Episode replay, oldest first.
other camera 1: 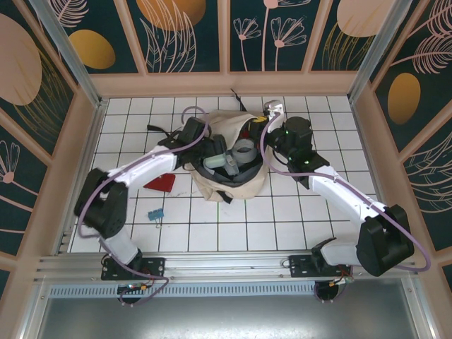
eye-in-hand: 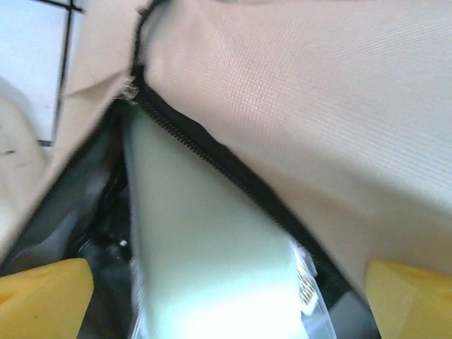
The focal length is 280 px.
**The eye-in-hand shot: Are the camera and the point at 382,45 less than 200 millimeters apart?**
yes

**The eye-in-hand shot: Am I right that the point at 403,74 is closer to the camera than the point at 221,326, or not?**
yes

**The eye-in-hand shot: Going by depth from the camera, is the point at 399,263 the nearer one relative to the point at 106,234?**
yes

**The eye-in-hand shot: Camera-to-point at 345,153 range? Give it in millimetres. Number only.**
73

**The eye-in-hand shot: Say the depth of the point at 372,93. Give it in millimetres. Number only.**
73

